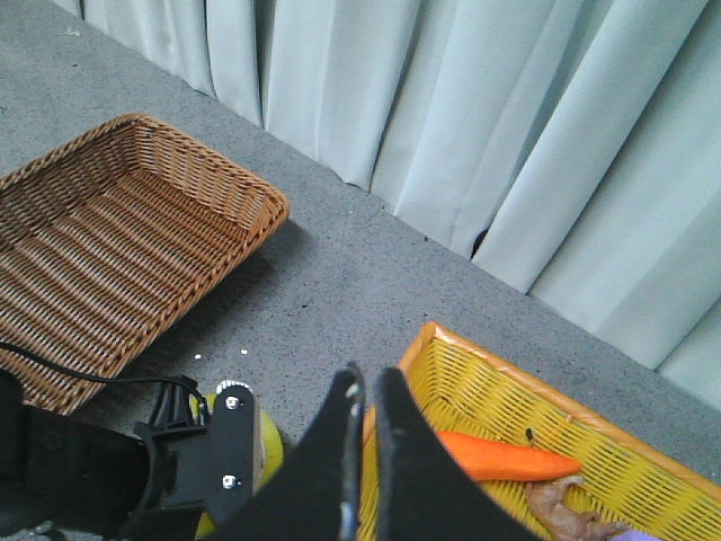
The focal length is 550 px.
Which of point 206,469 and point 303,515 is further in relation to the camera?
point 206,469

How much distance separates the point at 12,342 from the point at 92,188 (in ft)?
0.65

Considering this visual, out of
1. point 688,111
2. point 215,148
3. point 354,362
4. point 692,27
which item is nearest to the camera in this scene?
point 692,27

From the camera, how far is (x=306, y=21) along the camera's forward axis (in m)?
0.61

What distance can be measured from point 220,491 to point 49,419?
0.09 meters

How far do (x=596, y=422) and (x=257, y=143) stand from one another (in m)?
0.53

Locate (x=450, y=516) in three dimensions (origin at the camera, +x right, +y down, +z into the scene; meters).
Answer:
(0.010, 0.030, 0.064)

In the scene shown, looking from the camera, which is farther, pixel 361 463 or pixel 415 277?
pixel 415 277

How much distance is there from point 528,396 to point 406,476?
1.521ft

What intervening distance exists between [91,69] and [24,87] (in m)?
0.09

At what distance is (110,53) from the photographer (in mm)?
821

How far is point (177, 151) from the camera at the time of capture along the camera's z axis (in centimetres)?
63.5

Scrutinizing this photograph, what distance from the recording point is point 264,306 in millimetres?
586

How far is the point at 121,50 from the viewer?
0.83 m

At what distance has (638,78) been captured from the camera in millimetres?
452

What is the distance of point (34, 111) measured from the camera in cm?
71.4

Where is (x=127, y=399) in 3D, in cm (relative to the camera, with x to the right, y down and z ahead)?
(-21.0, 12.5, 49.2)

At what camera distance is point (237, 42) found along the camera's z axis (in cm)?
68.2

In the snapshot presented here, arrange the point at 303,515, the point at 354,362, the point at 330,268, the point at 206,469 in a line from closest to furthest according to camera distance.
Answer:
the point at 303,515 < the point at 206,469 < the point at 354,362 < the point at 330,268

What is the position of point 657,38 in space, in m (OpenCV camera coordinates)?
(0.225, -0.169, 0.429)

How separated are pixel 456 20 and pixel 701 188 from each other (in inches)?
10.10

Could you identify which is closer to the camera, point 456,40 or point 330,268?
point 456,40

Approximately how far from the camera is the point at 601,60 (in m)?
0.45
